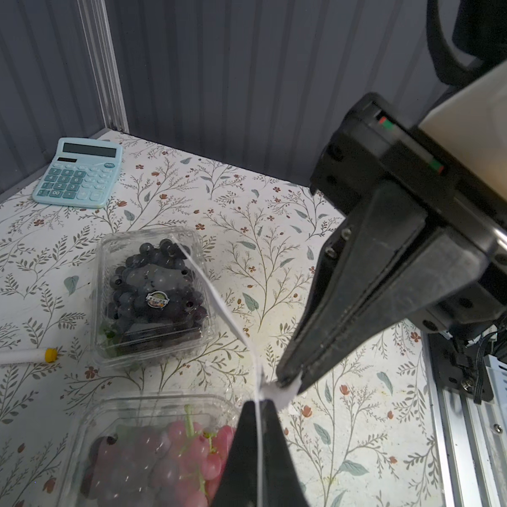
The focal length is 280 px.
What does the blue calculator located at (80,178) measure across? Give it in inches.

around 4.9 inches

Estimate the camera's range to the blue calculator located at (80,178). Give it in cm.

around 51.6 centimetres

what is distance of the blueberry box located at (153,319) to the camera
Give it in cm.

around 31.0 centimetres

